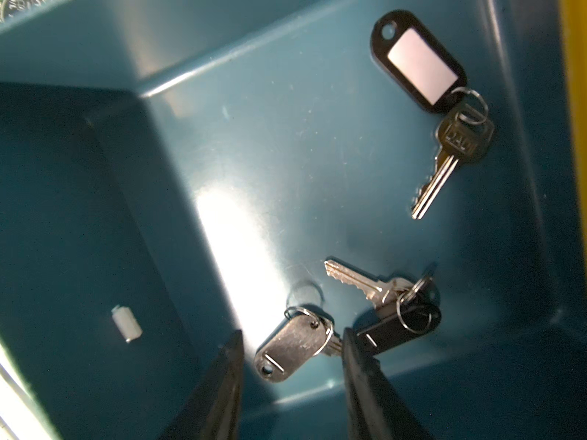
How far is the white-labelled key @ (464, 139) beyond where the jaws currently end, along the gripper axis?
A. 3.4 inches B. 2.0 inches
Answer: B
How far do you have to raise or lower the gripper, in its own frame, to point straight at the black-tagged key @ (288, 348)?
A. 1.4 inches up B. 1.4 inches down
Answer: B
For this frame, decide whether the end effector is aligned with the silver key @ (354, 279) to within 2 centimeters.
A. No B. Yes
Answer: A
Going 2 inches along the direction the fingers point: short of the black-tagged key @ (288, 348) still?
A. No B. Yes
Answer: A
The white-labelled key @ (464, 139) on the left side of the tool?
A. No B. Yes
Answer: A
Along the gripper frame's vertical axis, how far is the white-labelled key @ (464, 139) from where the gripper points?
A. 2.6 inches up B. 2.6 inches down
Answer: A
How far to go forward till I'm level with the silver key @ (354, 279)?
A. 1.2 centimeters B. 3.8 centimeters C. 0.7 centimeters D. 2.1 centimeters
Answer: B
